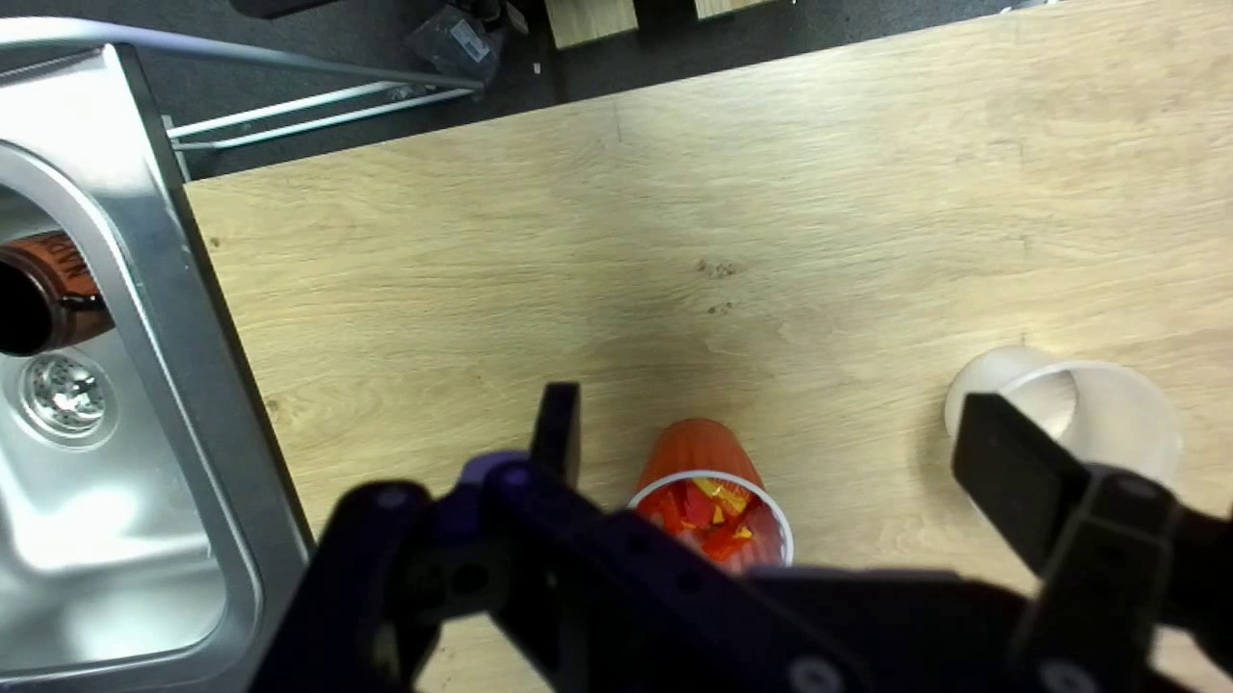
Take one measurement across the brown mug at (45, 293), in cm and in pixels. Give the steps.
True span ≈ 9.3 cm
Endpoints: (31, 236), (59, 348)
Span in the image = √((59 - 31)² + (348 - 236)²) = 115 px
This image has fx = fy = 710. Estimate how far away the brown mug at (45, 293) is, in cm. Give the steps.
Depth = focal length × true span / span in the image = 710 × 9.3 / 115 = 57.4 cm
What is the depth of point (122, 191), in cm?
48.5
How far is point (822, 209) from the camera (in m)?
0.450
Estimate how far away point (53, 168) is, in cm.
48.2
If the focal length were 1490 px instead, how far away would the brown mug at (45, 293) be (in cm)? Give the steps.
Depth = focal length × true span / span in the image = 1490 × 9.3 / 115 = 120.5 cm
